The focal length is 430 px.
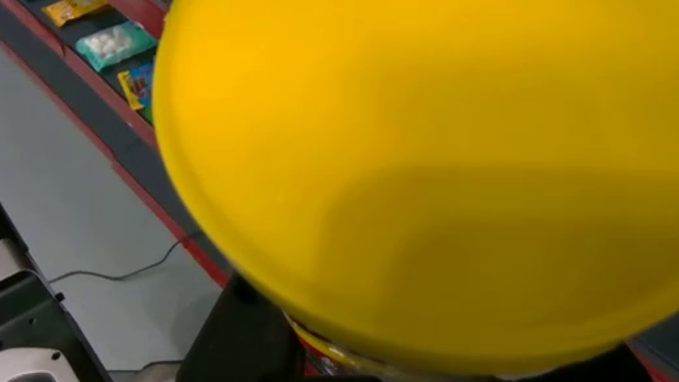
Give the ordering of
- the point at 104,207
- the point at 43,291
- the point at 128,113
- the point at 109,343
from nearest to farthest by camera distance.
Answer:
the point at 43,291
the point at 128,113
the point at 109,343
the point at 104,207

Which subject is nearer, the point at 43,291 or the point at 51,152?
the point at 43,291

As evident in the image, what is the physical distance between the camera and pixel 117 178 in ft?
4.845

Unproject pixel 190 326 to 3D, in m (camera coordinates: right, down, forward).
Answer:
(-0.414, 0.377, 1.216)

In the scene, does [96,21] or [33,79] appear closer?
[96,21]

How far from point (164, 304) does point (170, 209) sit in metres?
0.275

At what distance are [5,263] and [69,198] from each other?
1137mm

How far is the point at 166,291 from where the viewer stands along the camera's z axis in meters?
1.270

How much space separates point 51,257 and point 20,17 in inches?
27.29

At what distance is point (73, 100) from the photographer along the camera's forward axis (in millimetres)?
1568

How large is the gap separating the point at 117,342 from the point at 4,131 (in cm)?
94.9

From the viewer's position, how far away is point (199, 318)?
1227 mm

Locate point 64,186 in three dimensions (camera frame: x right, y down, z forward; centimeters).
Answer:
(-91.3, -1.5, 146.7)

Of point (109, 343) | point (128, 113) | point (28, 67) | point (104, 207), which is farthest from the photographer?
point (28, 67)

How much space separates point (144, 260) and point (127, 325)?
19.0 cm

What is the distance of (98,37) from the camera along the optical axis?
107.7 centimetres

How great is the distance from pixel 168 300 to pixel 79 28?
0.767m

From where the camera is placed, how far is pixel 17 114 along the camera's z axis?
1632 mm

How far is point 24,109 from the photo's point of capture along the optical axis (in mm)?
1644

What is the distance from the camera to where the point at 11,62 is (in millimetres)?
1774

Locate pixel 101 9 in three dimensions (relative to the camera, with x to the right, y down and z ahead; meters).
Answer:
(-0.627, -0.478, 1.159)

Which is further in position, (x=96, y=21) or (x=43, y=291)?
(x=96, y=21)

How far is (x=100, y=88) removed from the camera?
41.44 inches
